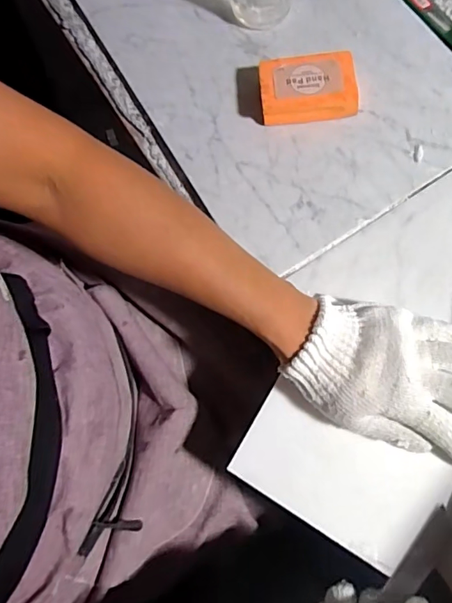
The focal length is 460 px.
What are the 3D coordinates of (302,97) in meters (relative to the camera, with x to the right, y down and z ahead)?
(0.076, -0.196, 0.401)

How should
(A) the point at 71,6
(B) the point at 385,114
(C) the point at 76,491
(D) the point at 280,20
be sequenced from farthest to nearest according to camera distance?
1. (A) the point at 71,6
2. (D) the point at 280,20
3. (B) the point at 385,114
4. (C) the point at 76,491

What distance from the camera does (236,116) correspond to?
0.440m

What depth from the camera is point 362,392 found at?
0.319 metres

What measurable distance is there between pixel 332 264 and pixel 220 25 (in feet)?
0.964

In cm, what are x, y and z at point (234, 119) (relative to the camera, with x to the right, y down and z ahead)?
(1.5, -18.6, 44.0)

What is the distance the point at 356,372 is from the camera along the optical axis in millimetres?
322

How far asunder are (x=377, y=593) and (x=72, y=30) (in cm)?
59.8

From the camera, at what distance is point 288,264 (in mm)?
404

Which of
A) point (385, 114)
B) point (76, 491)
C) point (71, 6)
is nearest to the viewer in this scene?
point (76, 491)

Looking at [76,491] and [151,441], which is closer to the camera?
[76,491]

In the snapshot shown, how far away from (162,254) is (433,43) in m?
0.362

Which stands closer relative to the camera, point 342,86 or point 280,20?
point 342,86

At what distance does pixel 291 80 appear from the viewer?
403 mm

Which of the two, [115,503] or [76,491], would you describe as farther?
[115,503]

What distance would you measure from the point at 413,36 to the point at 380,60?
0.157 feet

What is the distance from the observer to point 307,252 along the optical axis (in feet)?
1.317

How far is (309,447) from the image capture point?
0.368 m

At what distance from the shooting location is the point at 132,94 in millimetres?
469

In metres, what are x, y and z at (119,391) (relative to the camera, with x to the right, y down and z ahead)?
(-0.075, 0.063, 0.409)

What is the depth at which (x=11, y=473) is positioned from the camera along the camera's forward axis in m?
0.289

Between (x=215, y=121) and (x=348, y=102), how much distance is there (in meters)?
0.134

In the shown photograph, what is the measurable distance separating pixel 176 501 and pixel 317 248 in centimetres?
24.6
